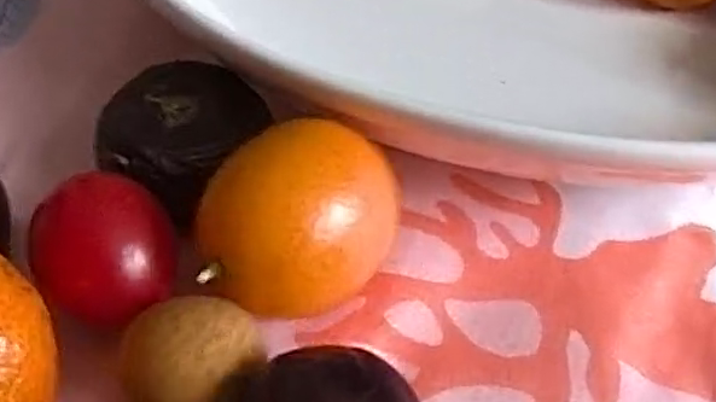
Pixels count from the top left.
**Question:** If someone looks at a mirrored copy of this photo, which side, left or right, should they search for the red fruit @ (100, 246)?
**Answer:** right

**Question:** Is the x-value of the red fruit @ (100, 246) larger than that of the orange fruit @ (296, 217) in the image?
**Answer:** no

